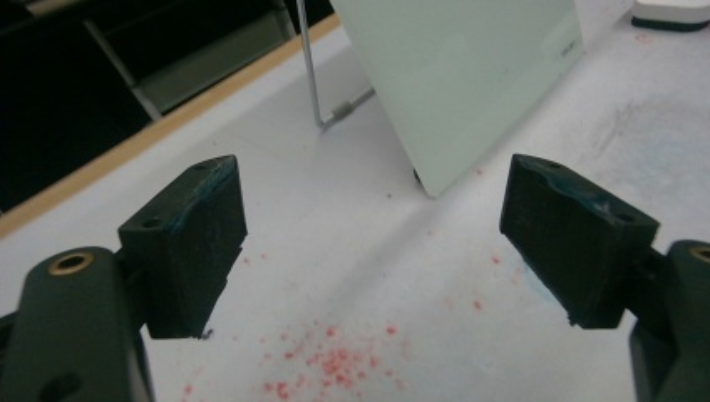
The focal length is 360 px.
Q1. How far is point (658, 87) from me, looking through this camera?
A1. around 262mm

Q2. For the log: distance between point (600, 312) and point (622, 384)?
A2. around 105mm

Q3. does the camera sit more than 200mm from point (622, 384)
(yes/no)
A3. no

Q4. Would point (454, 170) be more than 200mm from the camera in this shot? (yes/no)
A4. yes

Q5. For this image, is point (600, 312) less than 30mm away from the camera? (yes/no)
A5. no

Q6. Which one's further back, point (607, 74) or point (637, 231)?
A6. point (607, 74)

